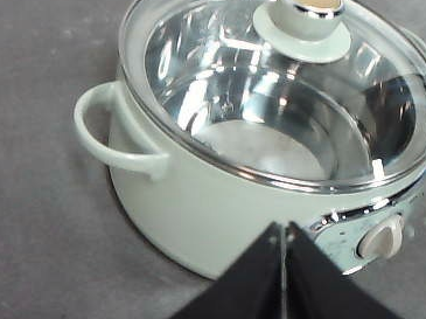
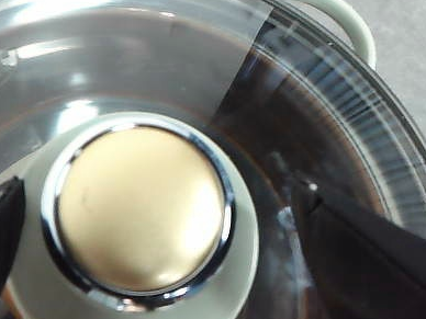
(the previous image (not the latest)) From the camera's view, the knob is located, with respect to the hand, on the right.
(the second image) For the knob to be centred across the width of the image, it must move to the right.
